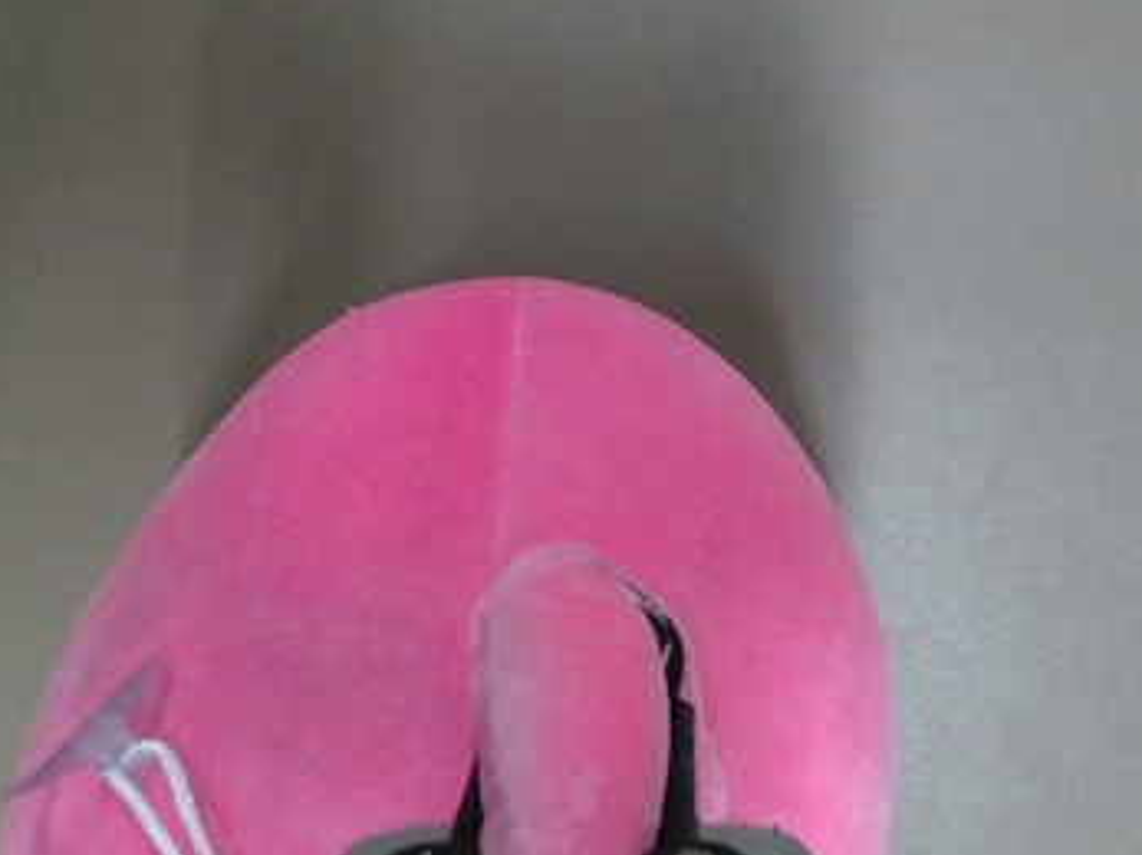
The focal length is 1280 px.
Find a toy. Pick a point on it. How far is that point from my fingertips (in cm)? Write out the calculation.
Where the fingertips would meet: pixel (592, 771), depth ~ 16.4 cm
Toy: pixel (554, 731), depth ~ 12.4 cm
Ahead = object depth - fingertip depth = 12.4 - 16.4 = -4.0 cm
Right of the fingertips ~ -0.1 cm
Down from the fingertips ~ -1.8 cm
Total distance = sqrt(ahead**2 + right**2 + down**2) = sqrt((-4.0)**2 + (-0.1)**2 + (-1.8)**2) = 4.4 cm
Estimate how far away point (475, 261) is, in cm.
30.0
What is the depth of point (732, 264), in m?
0.298
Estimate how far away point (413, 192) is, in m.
0.302
